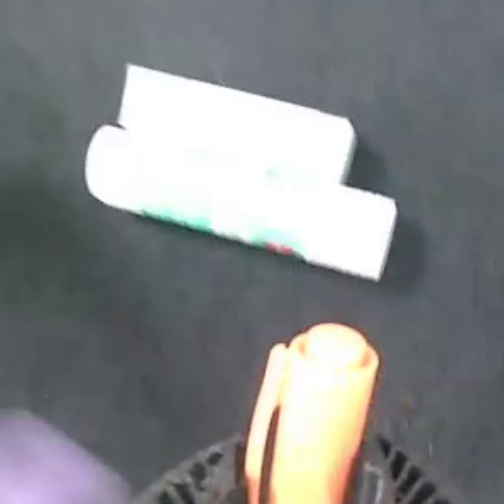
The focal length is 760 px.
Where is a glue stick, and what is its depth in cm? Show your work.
Position in the image: (237, 219)
Opposite edges: (87, 160), (389, 241)
Apparent size = √((389 − 87)² + (241 − 160)²) = 313 px
True size ≈ 9.0 cm
Depth = focal length × true size / apparent size = 760 × 9.0 / 313 = 21.9 cm
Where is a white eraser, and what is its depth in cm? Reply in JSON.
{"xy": [237, 122], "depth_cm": 22.0}
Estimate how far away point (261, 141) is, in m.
0.219
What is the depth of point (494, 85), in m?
0.206
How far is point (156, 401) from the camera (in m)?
0.229
